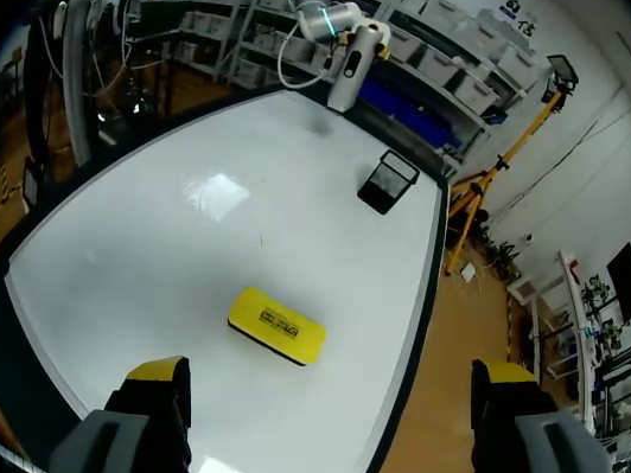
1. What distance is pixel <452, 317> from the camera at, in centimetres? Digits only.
146
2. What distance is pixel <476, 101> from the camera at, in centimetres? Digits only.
128
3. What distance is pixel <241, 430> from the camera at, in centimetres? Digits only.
20
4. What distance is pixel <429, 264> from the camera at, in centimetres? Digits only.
46
